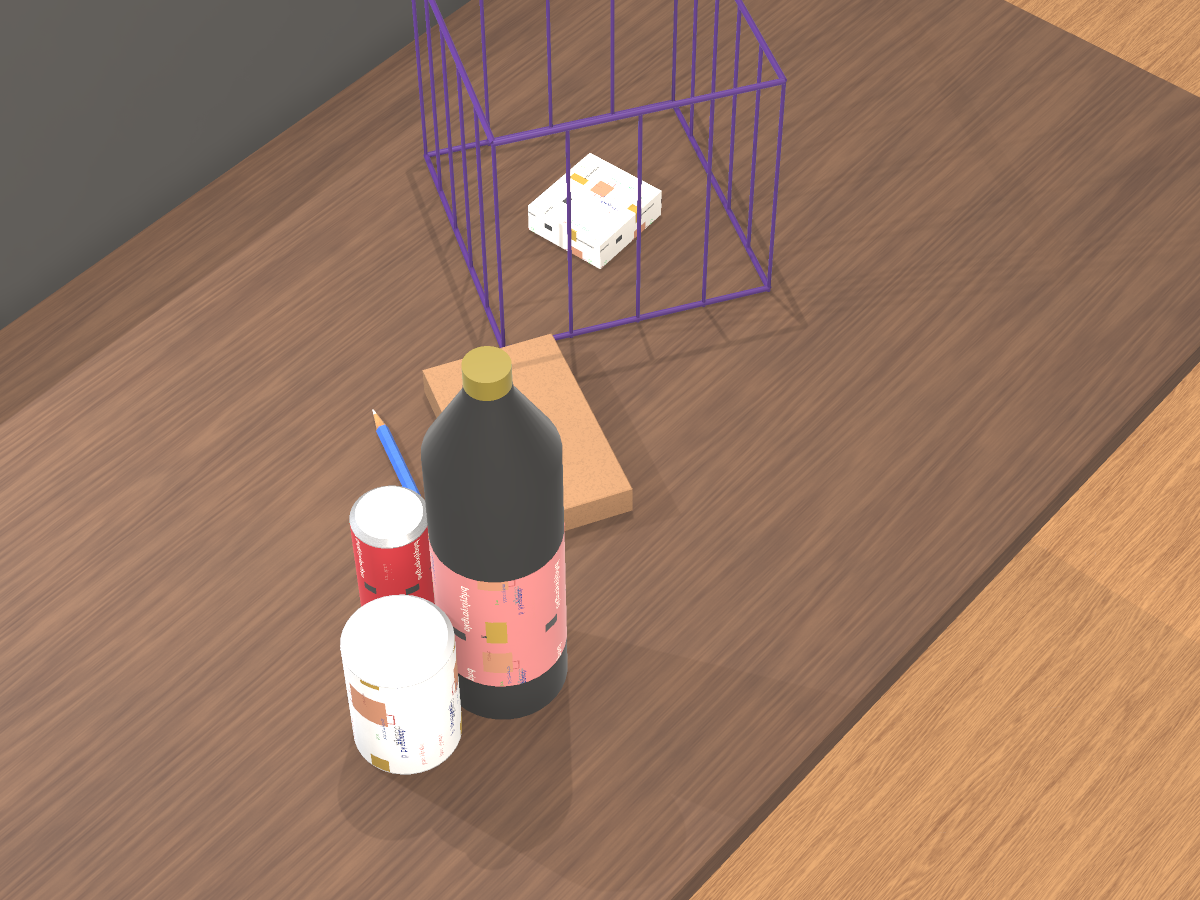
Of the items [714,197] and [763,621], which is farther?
[714,197]

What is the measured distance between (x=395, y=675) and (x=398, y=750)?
77 mm

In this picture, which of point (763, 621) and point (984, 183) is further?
point (984, 183)

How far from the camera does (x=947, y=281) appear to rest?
1847 mm

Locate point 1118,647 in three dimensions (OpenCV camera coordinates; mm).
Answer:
(621, 236, 2751)

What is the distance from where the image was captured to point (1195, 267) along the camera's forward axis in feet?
6.092

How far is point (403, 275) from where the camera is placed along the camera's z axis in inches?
72.97

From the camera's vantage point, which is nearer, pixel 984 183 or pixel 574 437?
pixel 574 437

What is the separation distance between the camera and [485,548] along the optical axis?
1.431 meters

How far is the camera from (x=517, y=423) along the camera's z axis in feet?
4.549

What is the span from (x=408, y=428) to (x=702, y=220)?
323 mm

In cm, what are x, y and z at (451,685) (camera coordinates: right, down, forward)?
(-9.7, 15.4, 150.1)

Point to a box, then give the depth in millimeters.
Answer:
(594, 210), 1861 millimeters

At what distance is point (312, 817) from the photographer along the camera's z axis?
5.002ft

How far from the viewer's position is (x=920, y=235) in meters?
1.882

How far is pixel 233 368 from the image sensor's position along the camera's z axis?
1788 mm

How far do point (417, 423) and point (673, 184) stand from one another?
0.332 metres

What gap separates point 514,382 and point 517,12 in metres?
0.475
